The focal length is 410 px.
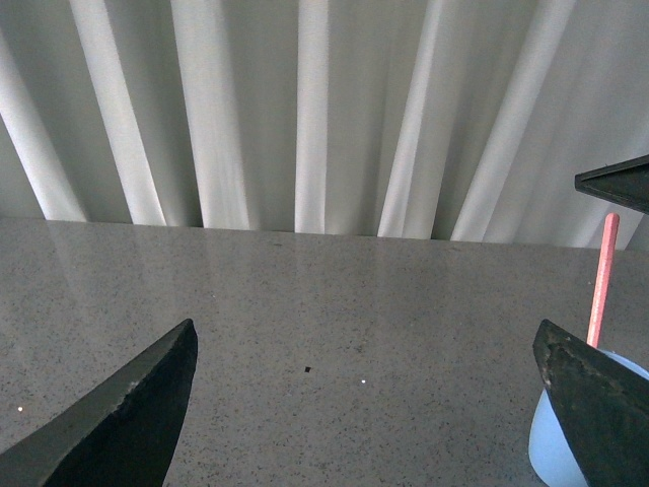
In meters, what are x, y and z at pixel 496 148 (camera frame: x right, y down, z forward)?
(0.235, -0.138, 0.549)

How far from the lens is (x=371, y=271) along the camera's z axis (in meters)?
0.569

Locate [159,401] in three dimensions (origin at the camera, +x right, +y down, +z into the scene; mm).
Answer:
(-33, 30, 80)

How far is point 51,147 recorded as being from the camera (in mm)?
602

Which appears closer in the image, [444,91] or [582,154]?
[444,91]

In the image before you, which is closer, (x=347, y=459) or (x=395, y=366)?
(x=347, y=459)

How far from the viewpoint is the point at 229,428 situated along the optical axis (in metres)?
0.359

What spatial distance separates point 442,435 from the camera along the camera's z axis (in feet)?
1.180

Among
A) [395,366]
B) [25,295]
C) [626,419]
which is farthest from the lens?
[25,295]

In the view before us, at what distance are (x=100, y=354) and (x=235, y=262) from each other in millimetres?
210

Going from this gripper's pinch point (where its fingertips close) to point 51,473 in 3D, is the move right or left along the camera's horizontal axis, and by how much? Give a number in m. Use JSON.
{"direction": "left", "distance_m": 0.047}

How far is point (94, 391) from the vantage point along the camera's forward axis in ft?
0.236

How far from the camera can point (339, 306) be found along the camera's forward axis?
503 mm

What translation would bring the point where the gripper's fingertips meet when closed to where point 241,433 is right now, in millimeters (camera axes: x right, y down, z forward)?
(-81, 141, 254)

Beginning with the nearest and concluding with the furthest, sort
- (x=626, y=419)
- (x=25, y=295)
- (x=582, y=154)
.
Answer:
(x=626, y=419) → (x=25, y=295) → (x=582, y=154)

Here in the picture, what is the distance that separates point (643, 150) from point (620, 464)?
62.0 cm

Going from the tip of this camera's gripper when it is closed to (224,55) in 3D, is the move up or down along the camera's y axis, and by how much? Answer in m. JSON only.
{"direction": "up", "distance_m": 0.264}

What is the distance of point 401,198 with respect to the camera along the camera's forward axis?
603 millimetres

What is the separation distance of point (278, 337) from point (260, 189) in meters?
0.269

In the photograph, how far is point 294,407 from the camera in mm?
380

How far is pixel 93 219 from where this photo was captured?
2.265 ft

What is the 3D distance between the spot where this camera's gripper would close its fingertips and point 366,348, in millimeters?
356

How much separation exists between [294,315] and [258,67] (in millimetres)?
328

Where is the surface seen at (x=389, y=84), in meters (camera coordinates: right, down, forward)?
(0.090, -0.227, 0.554)

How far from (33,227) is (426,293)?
617 millimetres

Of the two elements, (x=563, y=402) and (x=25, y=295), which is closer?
(x=563, y=402)

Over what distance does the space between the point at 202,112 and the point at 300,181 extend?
163 mm
